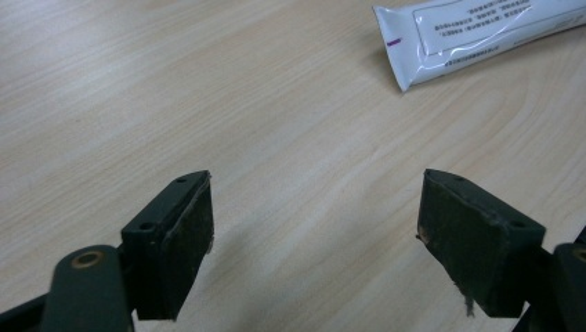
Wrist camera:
depth of point (288, 284) ... 11.0 centimetres
point (256, 97) camera depth ... 15.4 centimetres
more distant: point (104, 140) or point (219, 54) ... Point (219, 54)
closer to viewer point (299, 74) vs point (369, 235) ... Point (369, 235)
depth reading for point (400, 93) ... 15.8 centimetres
true distance point (400, 93) to point (299, 74) ... 5.5 centimetres
